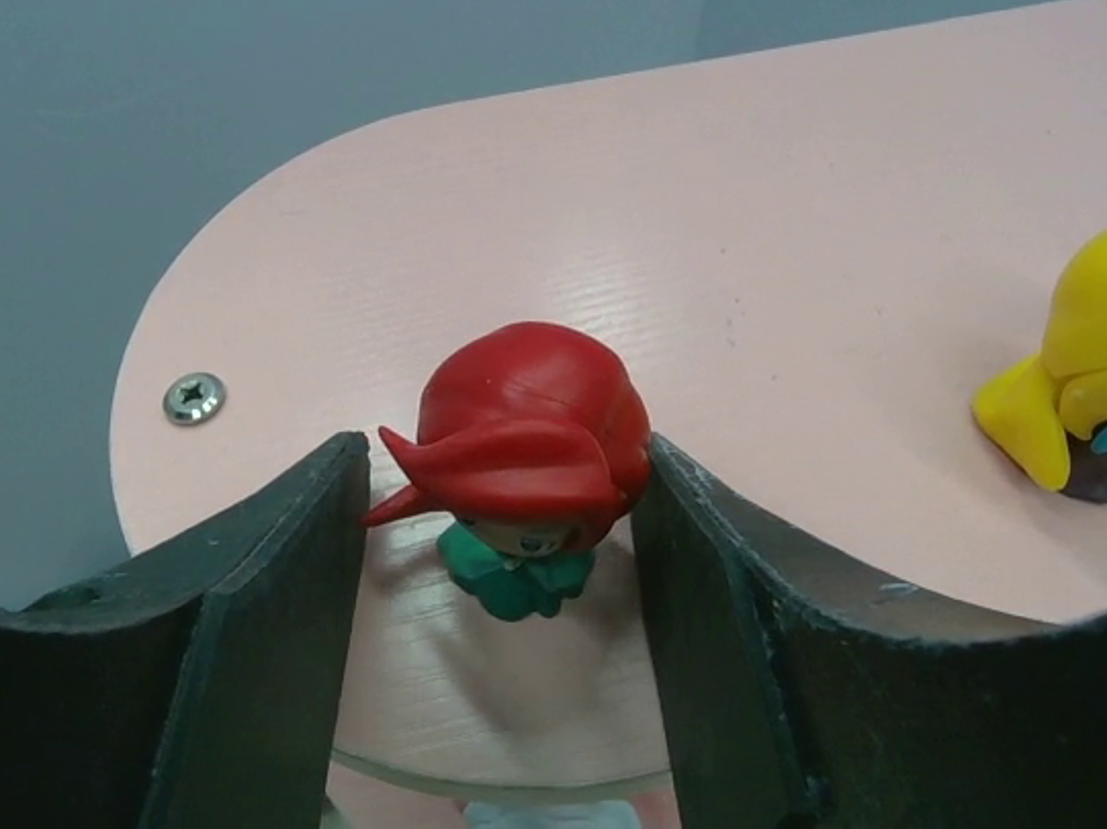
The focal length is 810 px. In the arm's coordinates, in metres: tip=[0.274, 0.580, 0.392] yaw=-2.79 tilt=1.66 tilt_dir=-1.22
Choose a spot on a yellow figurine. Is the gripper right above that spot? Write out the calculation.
Yellow figurine: pixel (1063, 410)
Where the gripper would land: (498, 473)
Offset right in the image ~ 0.096 m
Offset up in the image ~ -0.004 m
Image right, in the arm's axes = (cos(yaw), sin(yaw)) = (cos(-2.79), sin(-2.79)) = (-0.939, -0.344)
Image up, in the arm's axes = (-sin(yaw), cos(yaw)) = (0.344, -0.939)
Move = offset right * image right + offset up * image up = 0.096 * (-0.939, -0.344) + (-0.004) * (0.344, -0.939) = (-0.092, -0.029) m
Target = tip + move = (0.274, 0.580) + (-0.092, -0.029) = (0.182, 0.551) m
Length of the move = sqrt((-0.092)**2 + (-0.029)**2) = 0.096 m
Lined up (within 0.02 m)? 0.096 >= 0.02, so no
